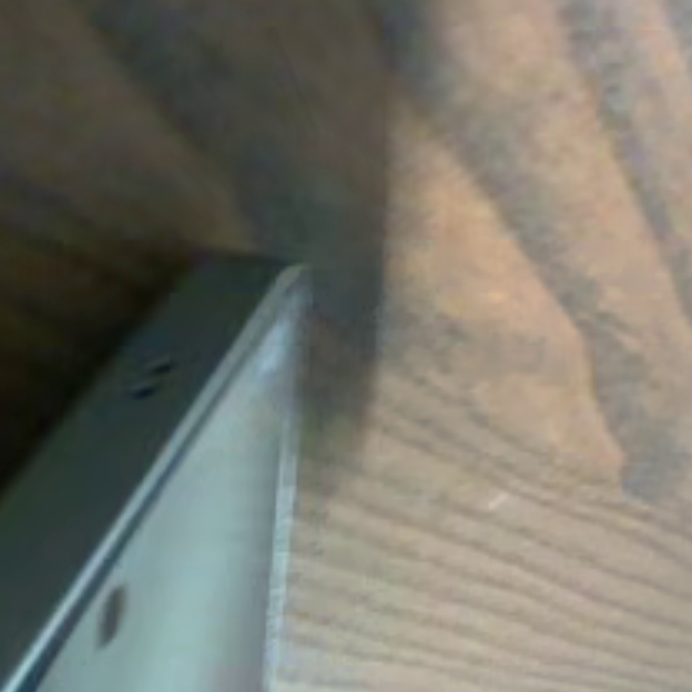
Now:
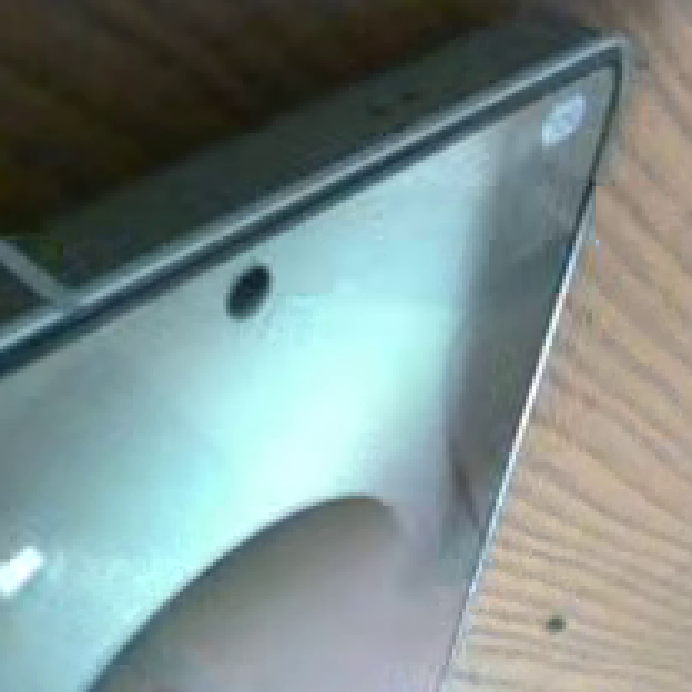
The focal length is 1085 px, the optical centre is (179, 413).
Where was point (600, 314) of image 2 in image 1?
[373, 591]
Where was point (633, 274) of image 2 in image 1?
[396, 555]
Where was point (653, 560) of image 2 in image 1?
out of view
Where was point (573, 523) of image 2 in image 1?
out of view
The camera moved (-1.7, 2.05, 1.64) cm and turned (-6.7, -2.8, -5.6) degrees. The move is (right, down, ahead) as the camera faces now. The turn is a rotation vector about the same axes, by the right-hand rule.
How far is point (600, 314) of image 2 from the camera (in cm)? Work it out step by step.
Match in image 1: (373, 591)
Lens distortion: small
Without the rotation = (373, 591) rotated by (6.7, 2.8, 5.6) degrees = (413, 484)
Shift in x = 413 - 600 = -187 px
Pixels from centre = 413 - 179 = 234 px
Depth = (focal length * move right - pixels from centre * move ahead) / shift = (1085 * (-1.7) - 234 * 1.64) / (-187) = (-1844.5 - 383.76) / (-187) = -2228.26 / (-187) = 11.9 cm
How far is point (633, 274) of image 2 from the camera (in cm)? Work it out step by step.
Match in image 1: (396, 555)
Lens distortion: small
Without the rotation = (396, 555) rotated by (6.7, 2.8, 5.6) degrees = (441, 451)
Shift in x = 441 - 633 = -192 px
Pixels from centre = 441 - 179 = 262 px
Depth = (focal length * move right - pixels from centre * move ahead) / shift = (1085 * (-1.7) - 262 * 1.64) / (-192) = (-1844.5 - 429.68) / (-192) = -2274.18 / (-192) = 11.8 cm
